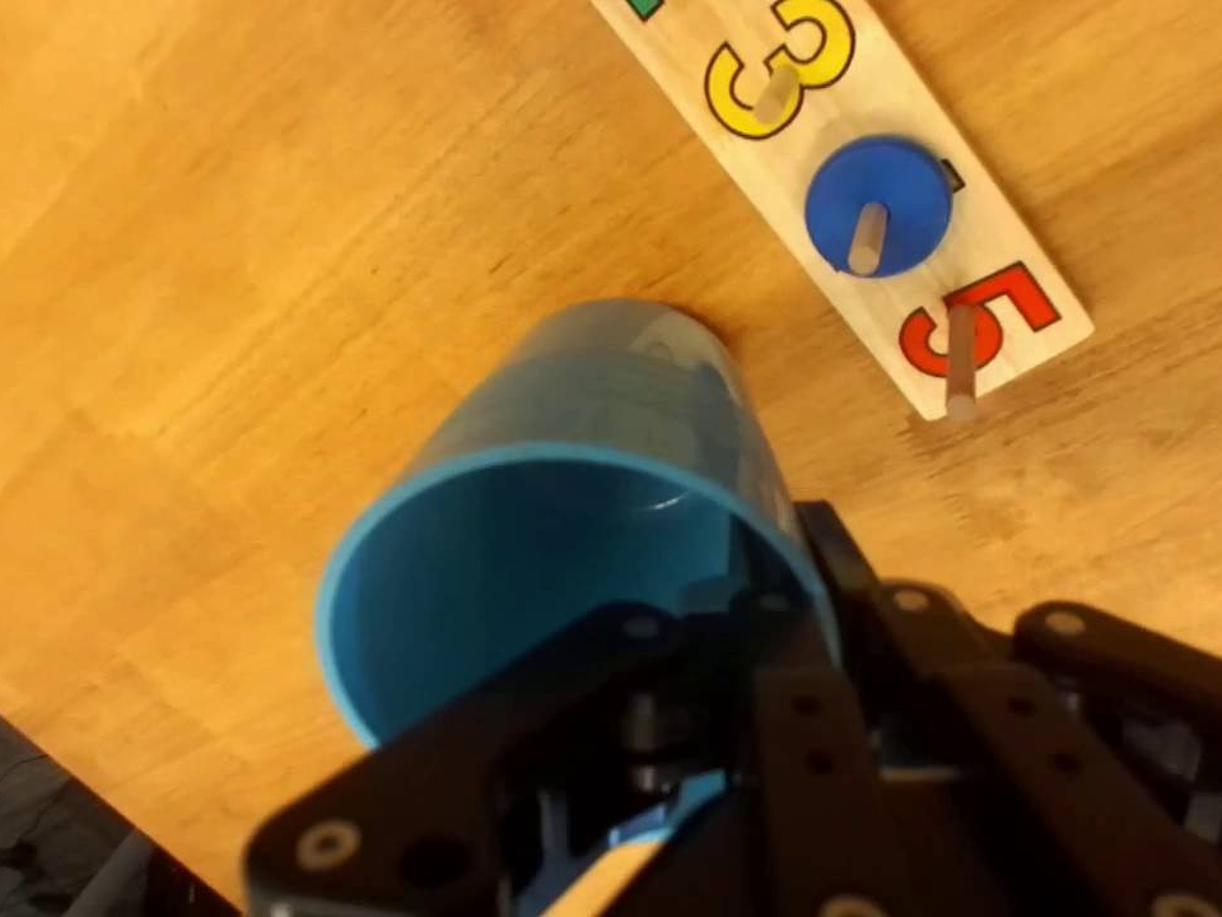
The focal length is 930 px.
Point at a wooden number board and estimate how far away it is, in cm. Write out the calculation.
Location: (984, 238)
Edge pixels: (769, 224), (931, 95)
Size in pixels = √((931 − 769)² + (224 − 95)²) = 207 px
Real size ≈ 5.3 cm
Distance = focal length × real size / size in pixels = 930 × 5.3 / 207 = 23.8 cm
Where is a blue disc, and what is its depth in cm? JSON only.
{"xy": [881, 204], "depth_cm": 24.4}
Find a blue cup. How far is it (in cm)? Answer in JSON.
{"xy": [602, 401], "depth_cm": 14.0}
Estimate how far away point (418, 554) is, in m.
0.165
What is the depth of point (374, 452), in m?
0.374
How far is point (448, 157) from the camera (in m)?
0.295
